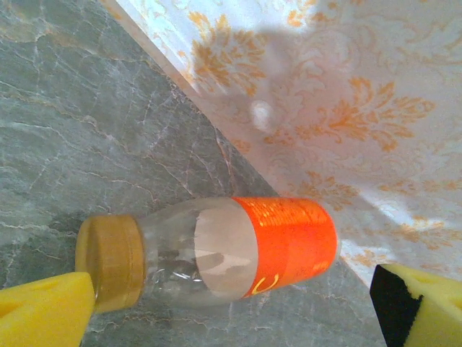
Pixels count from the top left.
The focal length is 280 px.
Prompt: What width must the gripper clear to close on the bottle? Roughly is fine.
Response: 5 centimeters

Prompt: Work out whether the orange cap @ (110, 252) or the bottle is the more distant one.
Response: the bottle

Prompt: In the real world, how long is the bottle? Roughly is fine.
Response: 15 centimeters

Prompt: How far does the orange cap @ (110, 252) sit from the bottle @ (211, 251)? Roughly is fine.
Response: 4 centimeters

